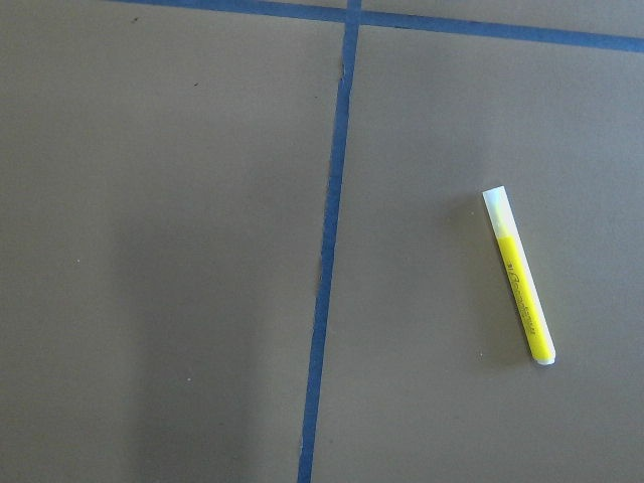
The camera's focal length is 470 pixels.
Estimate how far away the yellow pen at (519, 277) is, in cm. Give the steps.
Actual span ~ 13.1 cm
Edge pixels: (492, 189), (547, 364)
Span in pixels = sqrt((547 - 492)**2 + (364 - 189)**2) = 183 px
Depth = focal length * actual span / span in pixels = 470 * 13.1 / 183 = 33.6 cm
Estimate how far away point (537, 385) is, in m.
0.342
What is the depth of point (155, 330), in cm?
34.5
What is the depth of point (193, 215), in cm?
34.3
